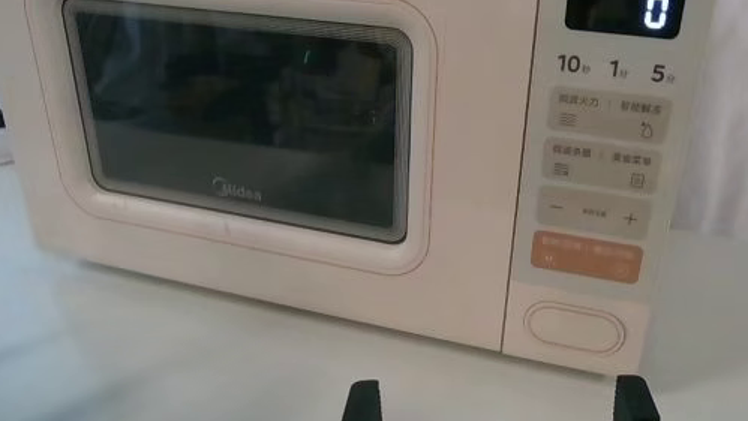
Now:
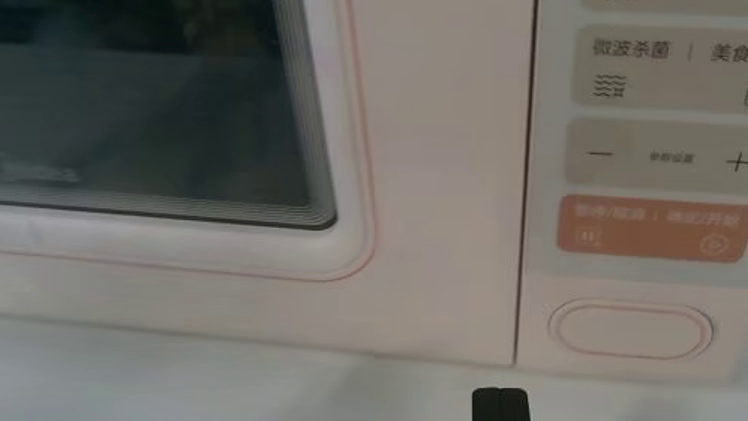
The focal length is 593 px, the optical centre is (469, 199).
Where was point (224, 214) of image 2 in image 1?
[339, 229]
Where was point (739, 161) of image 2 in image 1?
[631, 218]
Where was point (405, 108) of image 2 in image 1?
[454, 172]
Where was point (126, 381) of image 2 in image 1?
[252, 334]
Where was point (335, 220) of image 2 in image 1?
[404, 239]
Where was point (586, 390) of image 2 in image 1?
[548, 378]
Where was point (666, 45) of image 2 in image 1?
[589, 151]
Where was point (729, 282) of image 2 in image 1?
[632, 297]
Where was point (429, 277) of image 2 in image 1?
[454, 279]
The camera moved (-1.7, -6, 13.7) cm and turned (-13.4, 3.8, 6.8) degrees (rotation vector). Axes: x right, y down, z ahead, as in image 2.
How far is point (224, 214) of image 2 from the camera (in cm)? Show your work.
Same point in image 1: (339, 229)
Lens distortion: small
Without the rotation = (339, 229) rotated by (13.4, -3.8, -6.8) degrees = (291, 107)
Disparity in y = 107 - 214 = -107 px
Pixels from centre = 107 - 199 = -92 px
Depth = (focal length * move down - pixels from centre * move ahead) / disparity = (593 * (-6) - (-92) * 13.7) / (-107) = (-3558 - (-1260.4)) / (-107) = -2297.6 / (-107) = 21.5 cm
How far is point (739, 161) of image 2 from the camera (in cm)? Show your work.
Same point in image 1: (631, 218)
Lens distortion: small
Without the rotation = (631, 218) rotated by (13.4, -3.8, -6.8) degrees = (585, 61)
Disparity in x = 585 - 739 = -154 px
Pixels from centre = 585 - 469 = 116 px
Depth = (focal length * move right - pixels from centre * move ahead) / disparity = (593 * (-1.7) - 116 * 13.7) / (-154) = (-1008.1 - 1589.2) / (-154) = -2597.3 / (-154) = 16.9 cm
